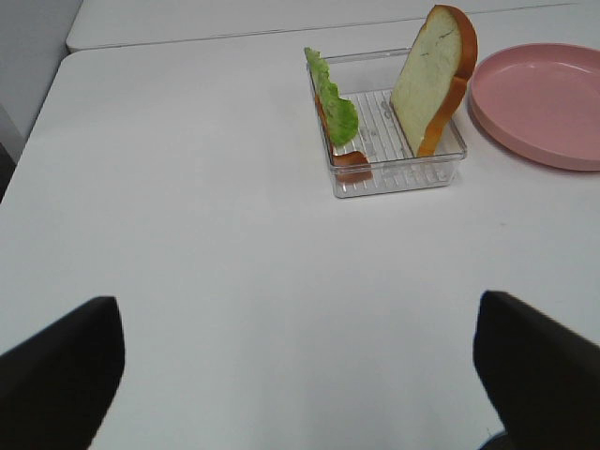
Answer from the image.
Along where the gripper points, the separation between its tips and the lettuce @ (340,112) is 40 centimeters.
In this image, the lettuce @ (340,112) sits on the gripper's right.
